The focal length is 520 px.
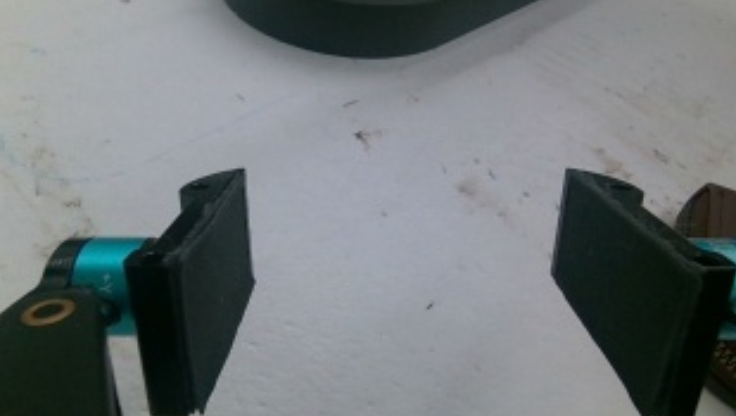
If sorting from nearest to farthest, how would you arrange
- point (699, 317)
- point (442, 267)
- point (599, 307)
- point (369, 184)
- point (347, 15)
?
1. point (699, 317)
2. point (599, 307)
3. point (442, 267)
4. point (369, 184)
5. point (347, 15)

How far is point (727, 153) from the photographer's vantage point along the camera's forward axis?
0.26 m

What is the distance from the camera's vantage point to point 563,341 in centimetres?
17.4

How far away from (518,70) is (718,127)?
10.8cm

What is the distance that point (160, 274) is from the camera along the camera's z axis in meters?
0.07

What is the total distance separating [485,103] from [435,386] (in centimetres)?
14.9

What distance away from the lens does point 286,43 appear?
0.867ft

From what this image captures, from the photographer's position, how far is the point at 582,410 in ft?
0.52

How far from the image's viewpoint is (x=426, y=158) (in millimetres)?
223

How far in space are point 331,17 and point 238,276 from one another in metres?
0.18

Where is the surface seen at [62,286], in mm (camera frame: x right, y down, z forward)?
(-46, 12, 77)

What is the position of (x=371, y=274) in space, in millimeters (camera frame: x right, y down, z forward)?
(1, 23, 180)

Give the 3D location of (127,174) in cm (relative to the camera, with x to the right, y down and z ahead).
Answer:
(-9.1, -1.3, 19.2)

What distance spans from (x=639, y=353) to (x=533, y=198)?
13.9cm

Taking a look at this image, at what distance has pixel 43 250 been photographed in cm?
16.6

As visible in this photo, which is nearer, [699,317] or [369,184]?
[699,317]

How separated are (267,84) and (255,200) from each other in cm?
7.2

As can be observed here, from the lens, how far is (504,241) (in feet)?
0.65

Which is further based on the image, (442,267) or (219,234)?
(442,267)

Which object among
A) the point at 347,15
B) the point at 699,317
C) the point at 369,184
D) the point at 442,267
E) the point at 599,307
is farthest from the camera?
the point at 347,15

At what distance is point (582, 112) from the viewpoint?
0.862 ft

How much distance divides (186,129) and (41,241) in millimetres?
70
